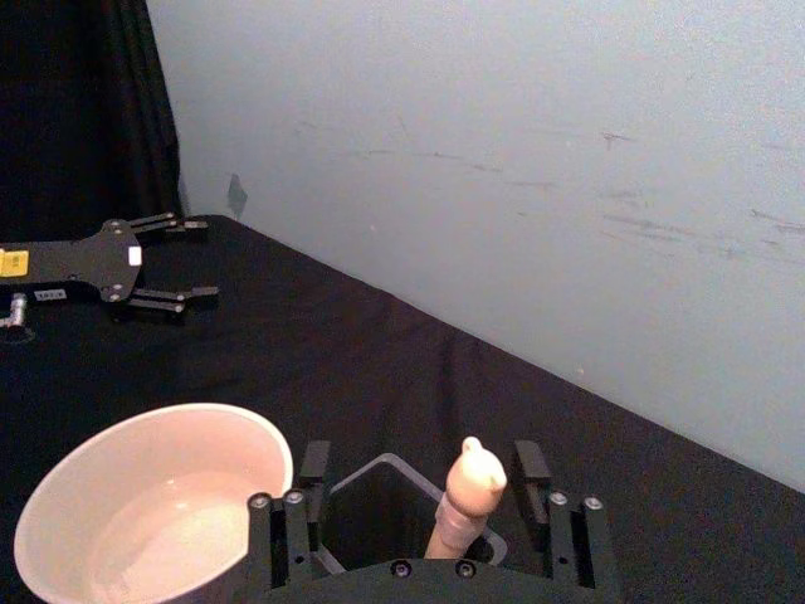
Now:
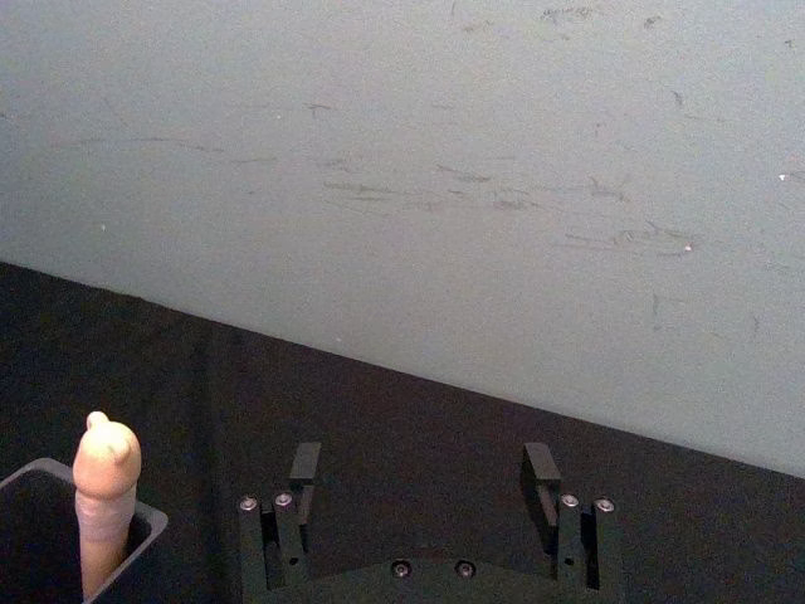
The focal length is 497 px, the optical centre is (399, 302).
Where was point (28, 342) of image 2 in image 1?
[304, 319]
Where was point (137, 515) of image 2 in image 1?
[482, 534]
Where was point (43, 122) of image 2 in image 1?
[342, 133]
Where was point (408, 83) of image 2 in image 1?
[735, 119]
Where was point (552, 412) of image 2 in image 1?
out of view
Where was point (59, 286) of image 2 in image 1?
[325, 272]
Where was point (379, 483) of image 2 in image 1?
[625, 539]
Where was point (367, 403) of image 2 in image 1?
[612, 447]
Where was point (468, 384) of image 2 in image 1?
[731, 454]
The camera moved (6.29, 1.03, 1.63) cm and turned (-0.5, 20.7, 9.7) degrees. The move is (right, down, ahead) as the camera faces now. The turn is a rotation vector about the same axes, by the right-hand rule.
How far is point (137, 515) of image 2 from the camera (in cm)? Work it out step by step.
Same point in image 1: (482, 534)
Lens distortion: small
Without the rotation = (482, 534) rotated by (0.5, -20.7, -9.7) degrees = (339, 525)
Disparity in x = 339 - 137 = 202 px
Pixels from centre = 339 - 399 = -60 px
Depth = (focal length * move right - pixels from centre * move ahead) / disparity = (497 * 6.29 - (-60) * 1.63) / 202 = (3126.13 - (-97.8)) / 202 = 3223.93 / 202 = 16.0 cm
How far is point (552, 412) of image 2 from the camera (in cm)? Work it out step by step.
Same point in image 1: out of view, so can't triangulate
Depth by eye: about 41.6 cm
